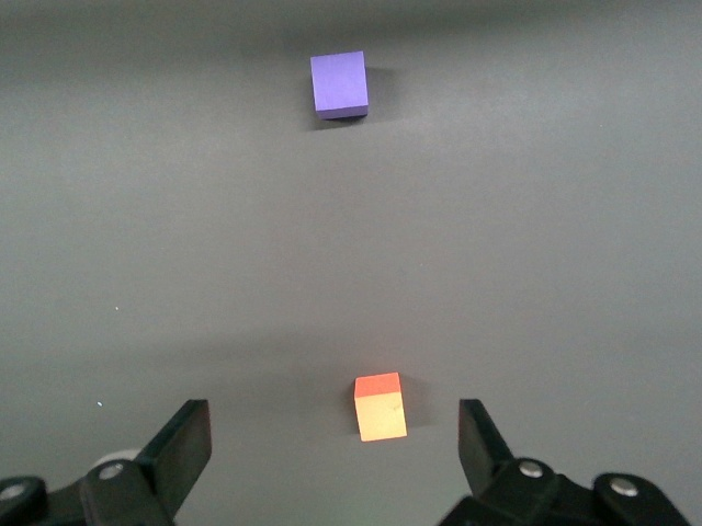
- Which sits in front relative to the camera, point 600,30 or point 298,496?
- Point 600,30
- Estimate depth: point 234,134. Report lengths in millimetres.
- 555 mm
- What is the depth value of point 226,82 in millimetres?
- 545 mm
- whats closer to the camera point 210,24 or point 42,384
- Point 210,24
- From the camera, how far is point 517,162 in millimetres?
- 546 mm
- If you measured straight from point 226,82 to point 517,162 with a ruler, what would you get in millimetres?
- 389 mm
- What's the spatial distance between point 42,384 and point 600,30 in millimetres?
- 905 mm
